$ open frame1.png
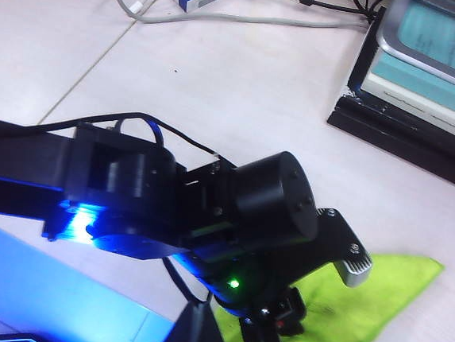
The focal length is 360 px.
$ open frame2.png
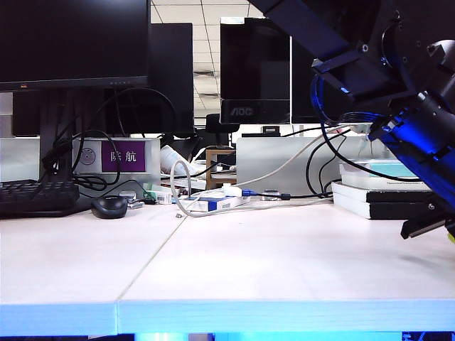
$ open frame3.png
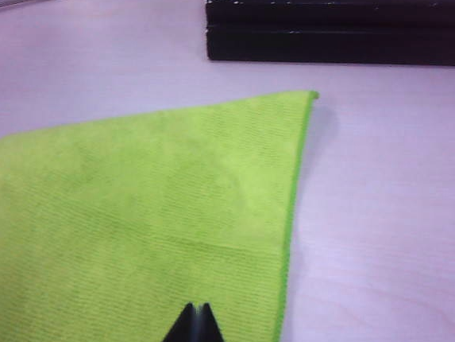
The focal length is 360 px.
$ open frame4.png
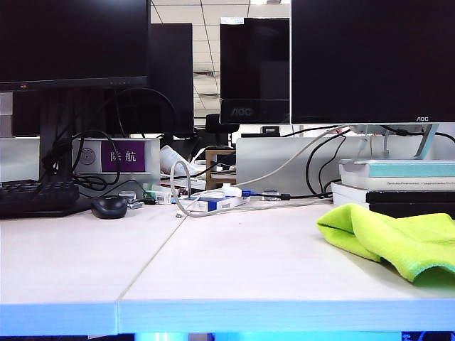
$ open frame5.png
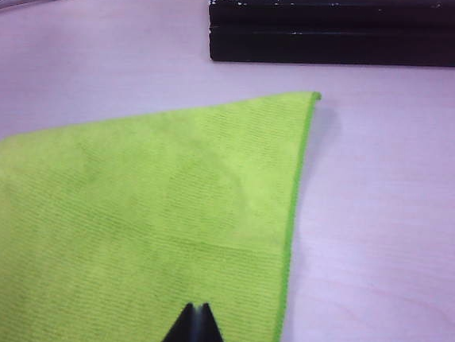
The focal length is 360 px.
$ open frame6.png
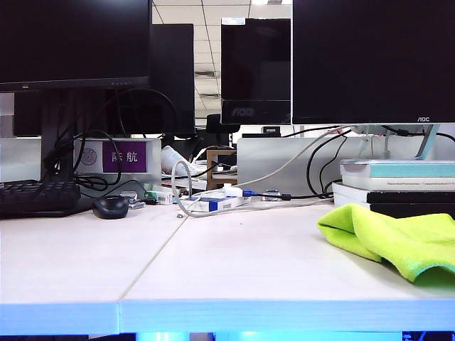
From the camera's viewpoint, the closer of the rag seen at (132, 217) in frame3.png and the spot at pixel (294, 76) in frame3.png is the rag seen at (132, 217) in frame3.png.
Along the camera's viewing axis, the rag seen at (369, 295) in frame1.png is 396 mm out.
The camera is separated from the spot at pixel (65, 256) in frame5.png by 191 mm.
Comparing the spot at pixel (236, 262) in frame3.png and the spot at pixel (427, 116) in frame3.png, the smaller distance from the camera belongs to the spot at pixel (236, 262) in frame3.png.
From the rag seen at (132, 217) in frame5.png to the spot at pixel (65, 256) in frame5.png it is 39 mm.
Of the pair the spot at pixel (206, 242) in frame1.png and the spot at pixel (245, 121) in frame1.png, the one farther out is the spot at pixel (245, 121) in frame1.png.
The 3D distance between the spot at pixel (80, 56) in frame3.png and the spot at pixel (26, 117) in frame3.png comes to 85 mm.
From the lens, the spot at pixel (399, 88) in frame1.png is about 463 mm away.
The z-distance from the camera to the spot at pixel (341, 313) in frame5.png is 183 mm.
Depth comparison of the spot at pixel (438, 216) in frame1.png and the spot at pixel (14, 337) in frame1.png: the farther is the spot at pixel (14, 337) in frame1.png.
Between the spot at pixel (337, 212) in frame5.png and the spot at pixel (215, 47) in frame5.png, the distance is 179 mm.
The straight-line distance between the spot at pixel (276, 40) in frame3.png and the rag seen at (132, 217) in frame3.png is 194 mm.
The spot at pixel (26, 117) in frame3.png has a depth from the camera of 282 mm.
